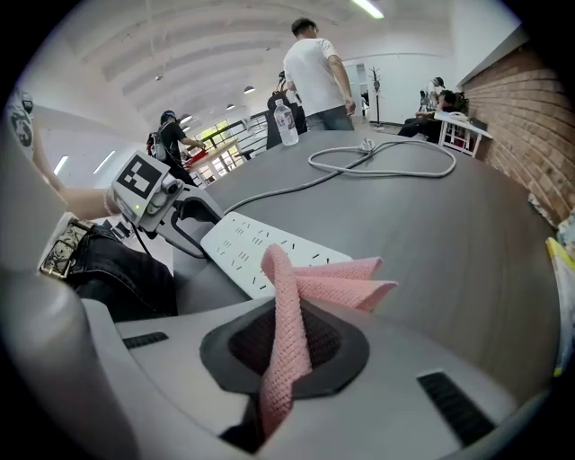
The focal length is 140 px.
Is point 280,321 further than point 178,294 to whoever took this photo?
No

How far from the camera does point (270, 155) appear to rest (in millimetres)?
526

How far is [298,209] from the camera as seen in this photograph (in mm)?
239

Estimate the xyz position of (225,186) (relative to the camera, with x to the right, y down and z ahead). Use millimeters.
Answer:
(-229, -147, 440)

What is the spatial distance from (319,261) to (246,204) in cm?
23.7

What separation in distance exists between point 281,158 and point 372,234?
421mm

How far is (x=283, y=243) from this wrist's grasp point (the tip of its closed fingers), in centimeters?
6.3

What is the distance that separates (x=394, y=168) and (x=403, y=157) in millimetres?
81

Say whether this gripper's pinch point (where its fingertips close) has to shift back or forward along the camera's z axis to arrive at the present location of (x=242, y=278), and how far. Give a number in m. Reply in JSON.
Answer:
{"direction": "forward", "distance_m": 0.035}

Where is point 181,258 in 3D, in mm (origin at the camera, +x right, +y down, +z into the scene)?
(-233, 66, 243)

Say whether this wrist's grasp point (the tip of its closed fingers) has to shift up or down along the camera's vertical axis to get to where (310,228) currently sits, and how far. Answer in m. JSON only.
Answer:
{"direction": "up", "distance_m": 0.052}

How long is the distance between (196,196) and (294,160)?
31.5cm

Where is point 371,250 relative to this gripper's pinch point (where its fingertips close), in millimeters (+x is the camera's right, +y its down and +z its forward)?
(108, -26, 44)

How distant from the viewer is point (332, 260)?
0.13 meters

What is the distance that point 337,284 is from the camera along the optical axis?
0.367 ft

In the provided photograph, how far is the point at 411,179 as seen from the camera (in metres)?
0.21

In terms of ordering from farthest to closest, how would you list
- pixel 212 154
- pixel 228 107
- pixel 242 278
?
1. pixel 228 107
2. pixel 212 154
3. pixel 242 278

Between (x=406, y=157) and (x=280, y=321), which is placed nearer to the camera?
(x=280, y=321)

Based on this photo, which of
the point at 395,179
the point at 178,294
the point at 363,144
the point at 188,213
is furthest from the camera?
the point at 363,144

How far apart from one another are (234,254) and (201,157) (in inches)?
83.29

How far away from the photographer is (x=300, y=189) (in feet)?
0.93

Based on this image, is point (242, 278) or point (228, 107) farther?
point (228, 107)

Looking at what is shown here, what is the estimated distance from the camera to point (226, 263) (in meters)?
0.16

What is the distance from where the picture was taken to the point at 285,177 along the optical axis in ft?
1.13

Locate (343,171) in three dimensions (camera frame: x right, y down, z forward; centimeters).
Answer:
(11.9, -12.6, 27.4)

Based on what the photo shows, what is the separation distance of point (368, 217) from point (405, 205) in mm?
72

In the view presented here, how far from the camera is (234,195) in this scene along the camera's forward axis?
14.21 inches
